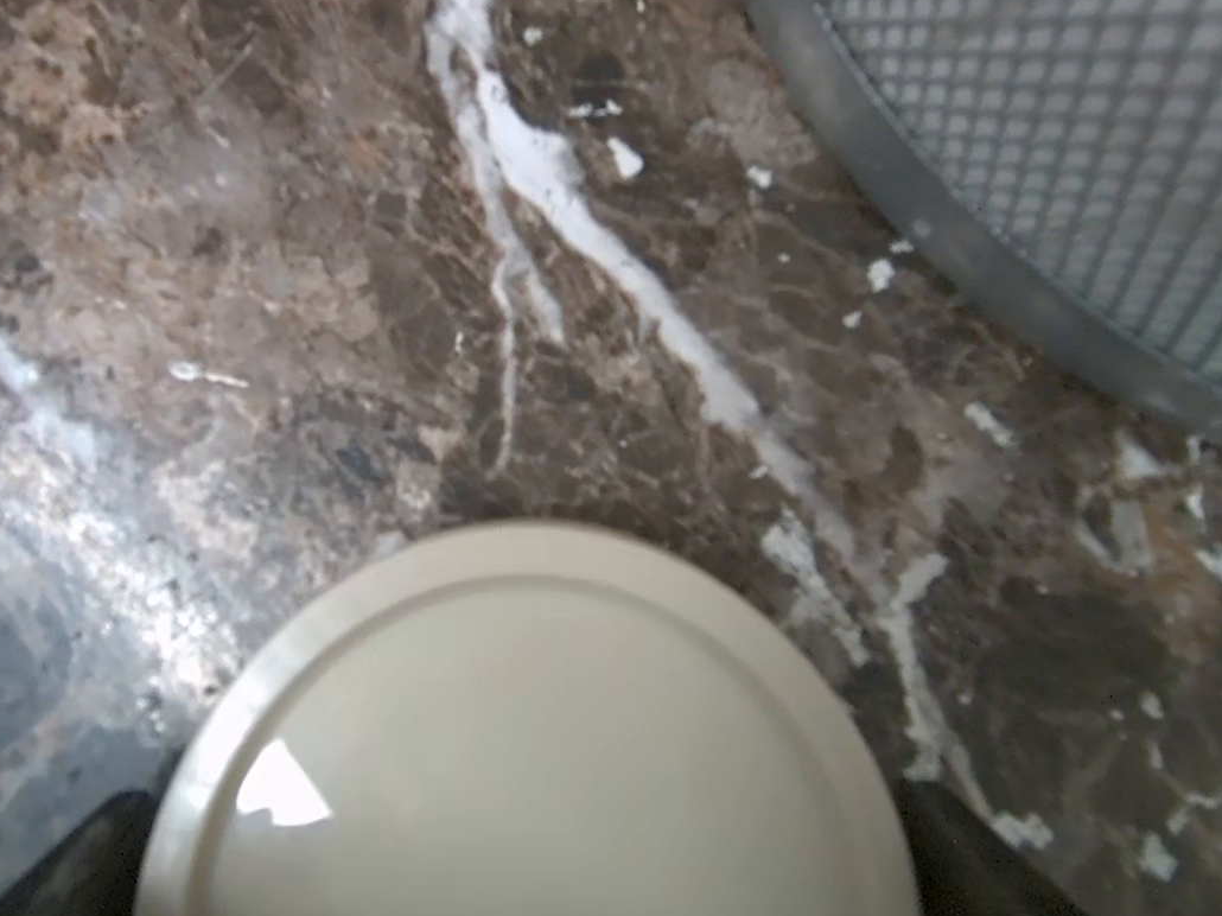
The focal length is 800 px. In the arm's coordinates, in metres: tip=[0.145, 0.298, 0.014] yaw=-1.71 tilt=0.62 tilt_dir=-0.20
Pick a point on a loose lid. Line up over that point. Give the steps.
Loose lid: at (528, 754)
Going straight down, the gripper lands at: (533, 832)
Error right in the picture ≈ -0.001 m
Error up in the picture ≈ 0.011 m
Picture right, in the arm's axes = (cos(yaw), sin(yaw)) = (cos(-1.71), sin(-1.71)) = (-0.139, -0.990)
Picture up, in the arm's axes = (-sin(yaw), cos(yaw)) = (0.990, -0.139)
Move = error right · picture right + error up · picture up = -0.001 · (-0.139, -0.990) + 0.011 · (0.990, -0.139) = (0.011, -0.001) m
New position = tip + move = (0.145, 0.298) + (0.011, -0.001) = (0.156, 0.297) m
Length of the move = √(0.011² + (-0.001)²) = 0.011 m
Lined up before the move (within 0.02 m)? 0.011 < 0.02, so yes
